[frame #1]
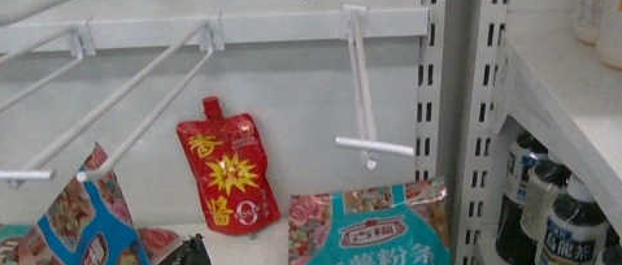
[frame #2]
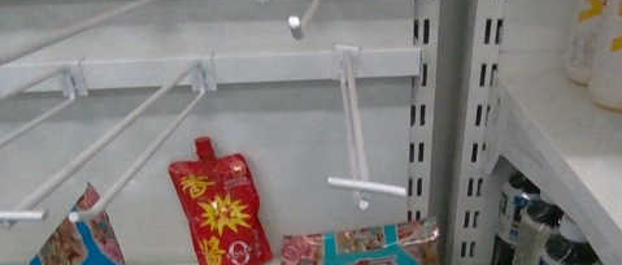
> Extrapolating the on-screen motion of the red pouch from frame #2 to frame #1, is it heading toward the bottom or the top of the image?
The top.
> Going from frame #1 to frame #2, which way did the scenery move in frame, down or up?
Down.
